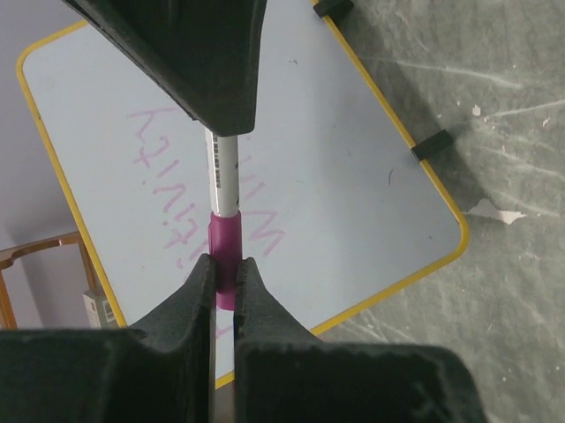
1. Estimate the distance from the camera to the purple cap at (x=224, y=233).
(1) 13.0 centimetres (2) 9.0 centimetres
1
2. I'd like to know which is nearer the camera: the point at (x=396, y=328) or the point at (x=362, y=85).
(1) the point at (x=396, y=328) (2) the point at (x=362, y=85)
2
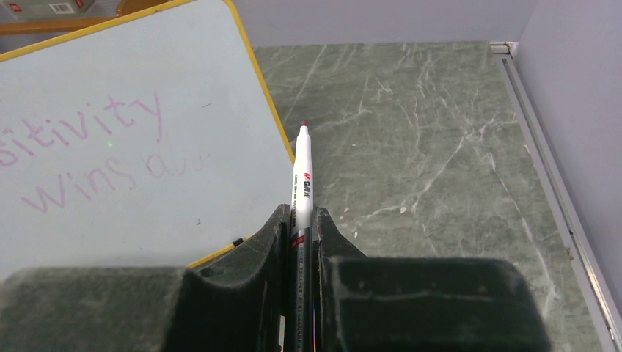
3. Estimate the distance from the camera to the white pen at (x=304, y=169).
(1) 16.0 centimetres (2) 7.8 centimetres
1
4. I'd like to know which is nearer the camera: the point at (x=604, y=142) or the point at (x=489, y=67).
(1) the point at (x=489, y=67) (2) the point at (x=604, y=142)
2
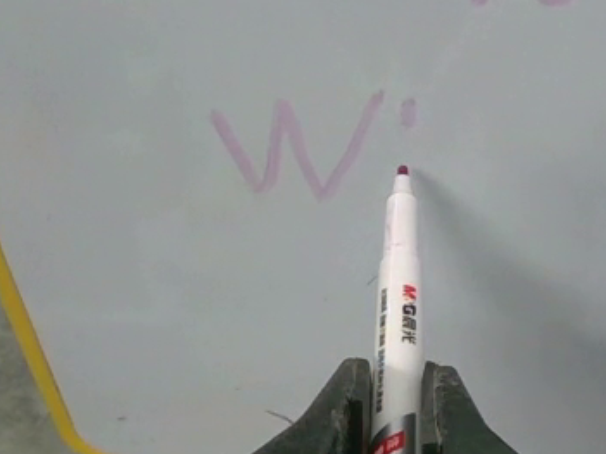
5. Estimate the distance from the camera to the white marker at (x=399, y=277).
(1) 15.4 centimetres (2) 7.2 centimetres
1
